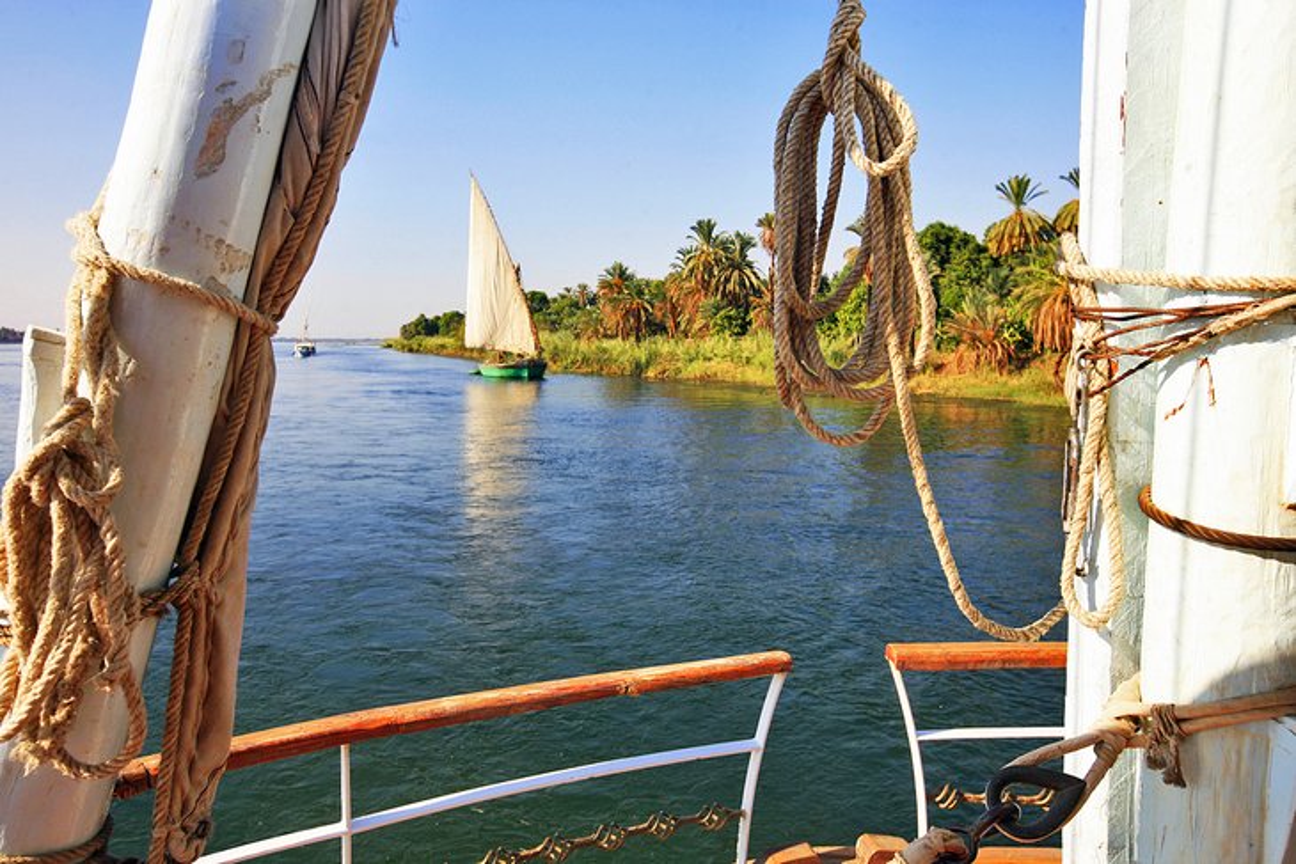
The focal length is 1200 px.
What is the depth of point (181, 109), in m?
2.19
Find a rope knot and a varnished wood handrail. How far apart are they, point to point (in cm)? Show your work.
Rope knot: at (1165, 744), depth ~ 224.8 cm
Varnished wood handrail: at (467, 710), depth ~ 242.2 cm
Gap in the image plane ~ 133.7 cm
Depth gap = 242.2 - 224.8 = 17.4 cm
Total distance = sqrt(gap in the image plane**2 + depth gap**2) = sqrt(133.7**2 + 17.4**2) = 134.8 cm
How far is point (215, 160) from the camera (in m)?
2.20
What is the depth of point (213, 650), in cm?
223.9
